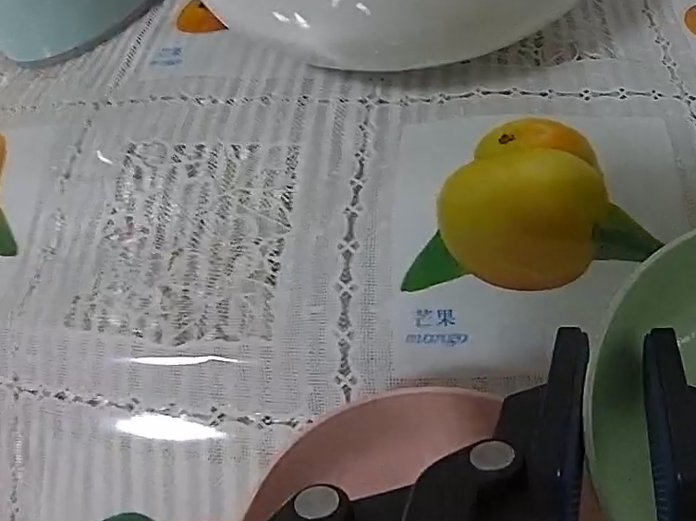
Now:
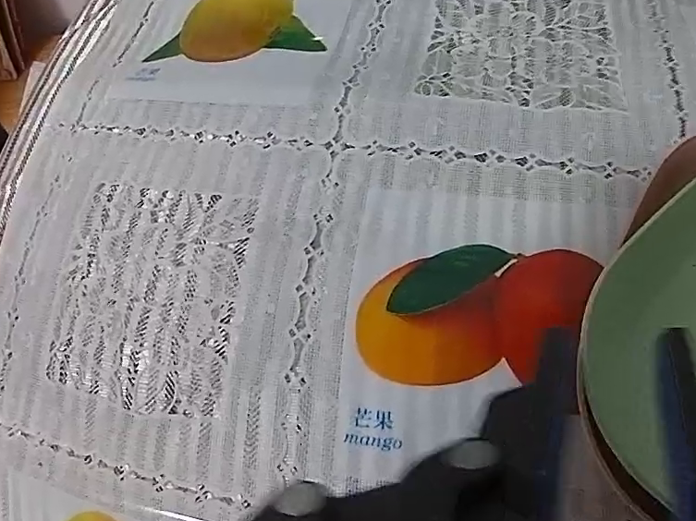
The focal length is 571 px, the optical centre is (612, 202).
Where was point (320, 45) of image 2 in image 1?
[13, 247]
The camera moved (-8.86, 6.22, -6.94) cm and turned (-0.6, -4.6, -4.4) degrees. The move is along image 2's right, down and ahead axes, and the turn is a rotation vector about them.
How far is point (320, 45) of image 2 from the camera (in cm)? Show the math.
Same point in image 1: (13, 247)
Lens distortion: too large to triangulate
Depth by eye ≈ 20.2 cm
